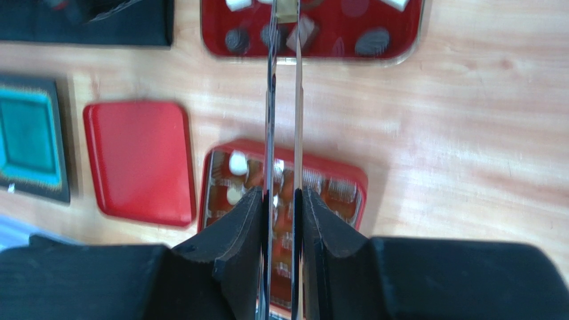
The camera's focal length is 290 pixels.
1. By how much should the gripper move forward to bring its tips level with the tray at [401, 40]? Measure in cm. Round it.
20 centimeters
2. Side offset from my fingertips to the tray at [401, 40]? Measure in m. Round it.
right: 0.12 meters
